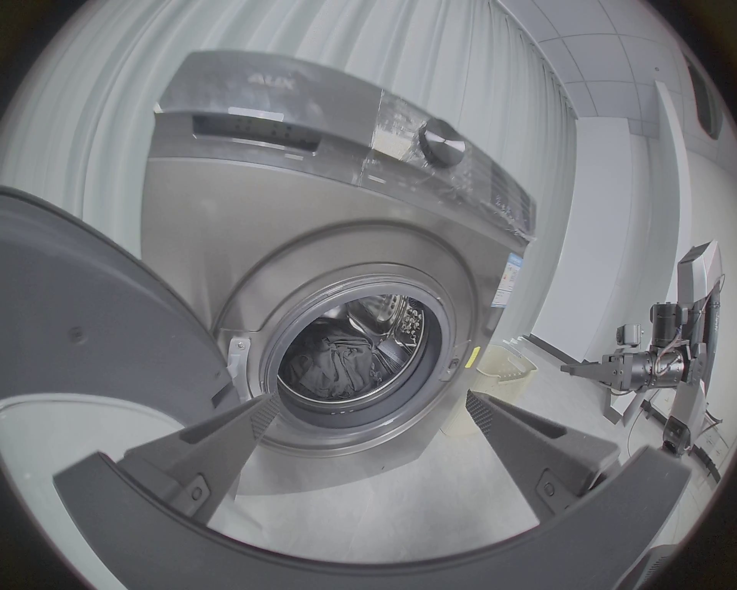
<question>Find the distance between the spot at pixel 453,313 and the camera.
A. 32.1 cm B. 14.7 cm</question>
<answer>A</answer>
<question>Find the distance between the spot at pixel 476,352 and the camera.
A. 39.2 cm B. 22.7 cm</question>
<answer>A</answer>
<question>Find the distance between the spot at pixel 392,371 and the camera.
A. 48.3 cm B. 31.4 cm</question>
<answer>A</answer>
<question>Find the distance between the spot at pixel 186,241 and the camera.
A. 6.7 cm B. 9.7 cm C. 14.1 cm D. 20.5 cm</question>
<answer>C</answer>
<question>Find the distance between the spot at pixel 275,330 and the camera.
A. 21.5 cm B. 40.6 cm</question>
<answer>A</answer>
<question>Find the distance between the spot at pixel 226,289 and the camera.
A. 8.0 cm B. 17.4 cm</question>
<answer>B</answer>
